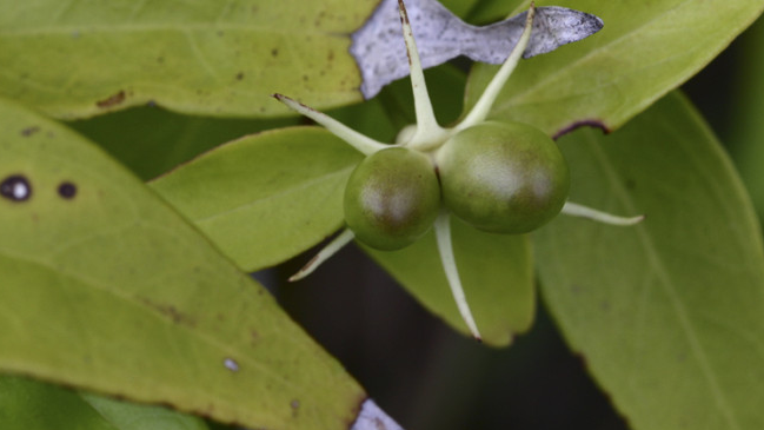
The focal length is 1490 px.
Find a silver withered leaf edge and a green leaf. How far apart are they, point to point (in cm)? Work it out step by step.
Silver withered leaf edge: at (451, 35), depth ≈ 11.3 cm
Green leaf: at (685, 1), depth ≈ 10.7 cm
Gap in the image plane ≈ 1.7 cm
Depth gap = 11.3 - 10.7 = 0.6 cm
Distance = √(gap in the image plane² + depth gap²) = √(1.7² + 0.6²) = 1.8 cm
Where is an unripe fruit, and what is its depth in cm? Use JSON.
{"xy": [503, 177], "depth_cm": 9.9}
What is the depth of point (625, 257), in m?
0.131
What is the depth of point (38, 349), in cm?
9.2
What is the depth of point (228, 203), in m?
0.110
